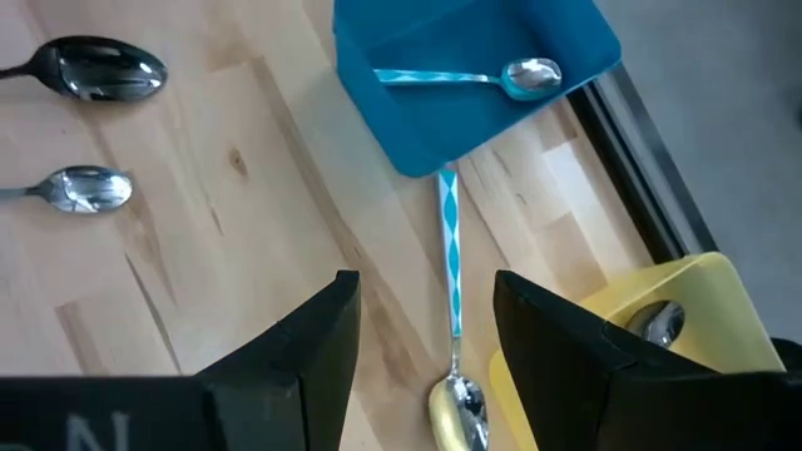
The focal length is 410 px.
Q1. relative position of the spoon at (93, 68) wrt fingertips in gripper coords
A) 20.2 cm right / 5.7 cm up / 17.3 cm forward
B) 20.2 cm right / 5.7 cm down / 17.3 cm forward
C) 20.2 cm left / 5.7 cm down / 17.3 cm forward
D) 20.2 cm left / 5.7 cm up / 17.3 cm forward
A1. D

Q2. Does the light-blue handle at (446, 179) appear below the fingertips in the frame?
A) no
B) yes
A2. A

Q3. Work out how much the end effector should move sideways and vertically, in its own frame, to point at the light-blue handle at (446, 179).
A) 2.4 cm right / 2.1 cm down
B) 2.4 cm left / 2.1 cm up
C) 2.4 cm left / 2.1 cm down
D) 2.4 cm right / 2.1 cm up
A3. A

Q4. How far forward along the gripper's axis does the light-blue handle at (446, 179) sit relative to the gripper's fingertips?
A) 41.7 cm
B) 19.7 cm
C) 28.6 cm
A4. B

